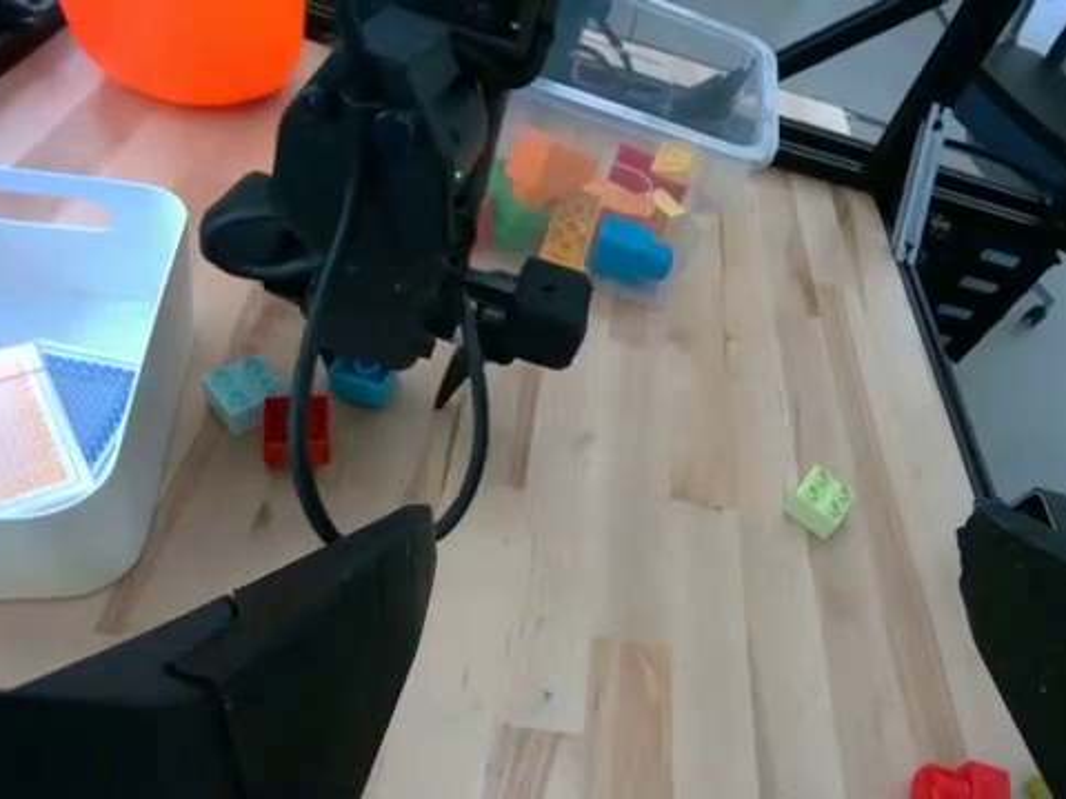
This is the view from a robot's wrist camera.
- Any idea how wide the lime brick at (x=820, y=502) is?
Options: 6.6 cm | 1.5 cm | 3.2 cm
- 3.2 cm
- Find the distance between the lime brick at (x=820, y=502) and the camera.
Options: 14.2 cm | 44.3 cm | 78.3 cm | 25.1 cm
- 44.3 cm
